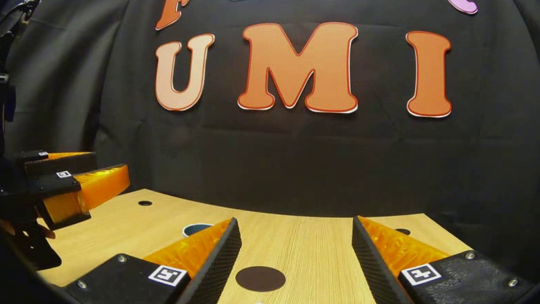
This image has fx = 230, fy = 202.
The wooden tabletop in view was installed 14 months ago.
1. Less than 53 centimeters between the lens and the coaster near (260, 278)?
yes
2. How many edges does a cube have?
Twelve edges
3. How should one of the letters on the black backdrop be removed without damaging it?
Peel it off slowly and gently
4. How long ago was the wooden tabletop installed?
The wooden tabletop was installed 14 months ago.
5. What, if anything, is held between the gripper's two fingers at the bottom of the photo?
Nothing
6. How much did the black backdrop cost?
The price of the backdrop cannot be determined from the photo.
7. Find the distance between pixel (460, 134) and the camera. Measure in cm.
47.1
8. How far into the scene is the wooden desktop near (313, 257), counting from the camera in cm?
41.3
